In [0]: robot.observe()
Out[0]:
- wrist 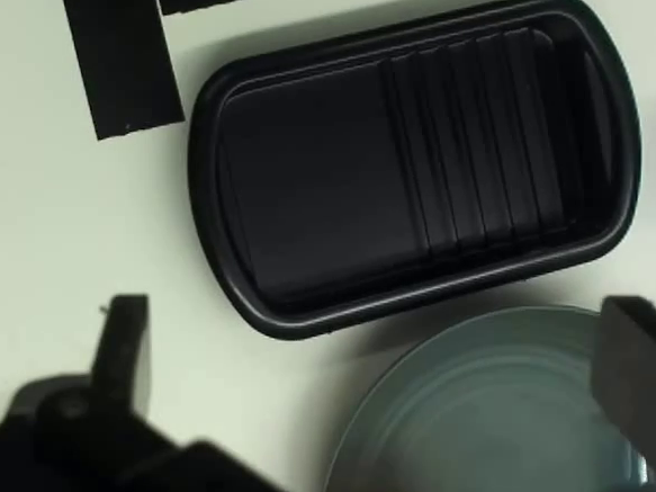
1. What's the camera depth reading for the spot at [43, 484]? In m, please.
~0.109m
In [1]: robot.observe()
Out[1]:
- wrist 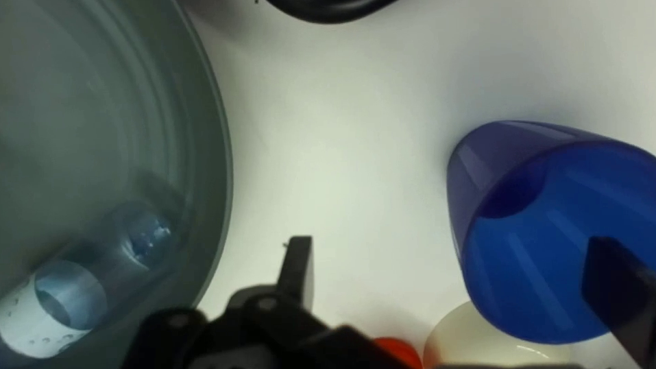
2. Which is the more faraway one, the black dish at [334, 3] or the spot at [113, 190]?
the spot at [113, 190]
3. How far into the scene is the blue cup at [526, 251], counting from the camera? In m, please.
~0.224m
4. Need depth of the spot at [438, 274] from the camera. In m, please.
~0.268m
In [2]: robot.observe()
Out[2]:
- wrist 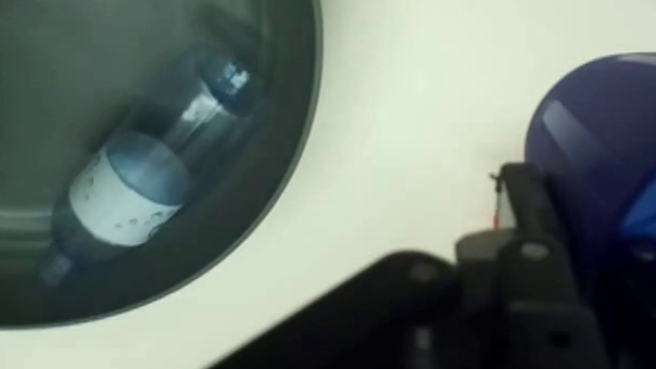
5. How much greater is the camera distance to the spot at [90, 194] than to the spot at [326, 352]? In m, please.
~0.193m
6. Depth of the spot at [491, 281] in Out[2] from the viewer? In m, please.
~0.127m
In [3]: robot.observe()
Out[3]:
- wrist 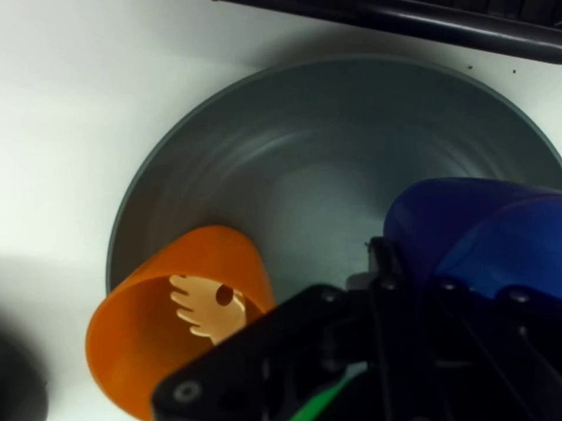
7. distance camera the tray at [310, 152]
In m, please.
~0.237m
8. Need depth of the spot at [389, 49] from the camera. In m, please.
~0.221m
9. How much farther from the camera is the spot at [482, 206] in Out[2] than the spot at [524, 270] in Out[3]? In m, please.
0.165m
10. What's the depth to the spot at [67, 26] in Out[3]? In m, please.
~0.223m
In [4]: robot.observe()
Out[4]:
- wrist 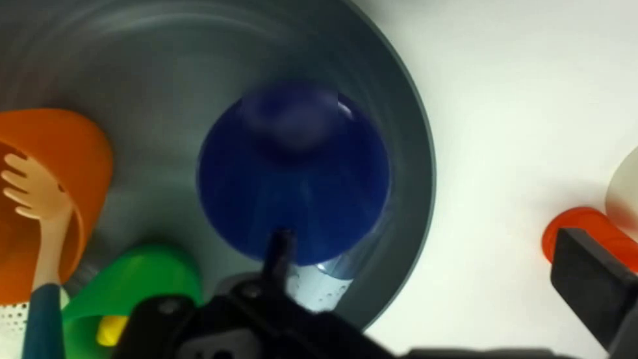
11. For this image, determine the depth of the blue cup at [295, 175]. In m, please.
~0.203m
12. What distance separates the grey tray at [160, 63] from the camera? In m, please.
~0.255m
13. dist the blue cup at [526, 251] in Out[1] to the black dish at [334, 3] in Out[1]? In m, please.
~0.136m
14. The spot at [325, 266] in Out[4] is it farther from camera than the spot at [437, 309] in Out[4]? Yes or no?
no
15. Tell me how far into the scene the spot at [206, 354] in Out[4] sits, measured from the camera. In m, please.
~0.112m
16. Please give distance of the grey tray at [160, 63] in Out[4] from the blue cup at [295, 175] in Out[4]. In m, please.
~0.109m
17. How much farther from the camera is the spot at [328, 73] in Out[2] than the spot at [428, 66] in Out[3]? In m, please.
0.127m
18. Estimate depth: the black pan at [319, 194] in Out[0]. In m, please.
~0.487m
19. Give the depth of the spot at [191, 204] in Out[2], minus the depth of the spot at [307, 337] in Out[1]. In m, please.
0.223m
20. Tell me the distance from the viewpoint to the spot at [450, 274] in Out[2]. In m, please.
~0.121m
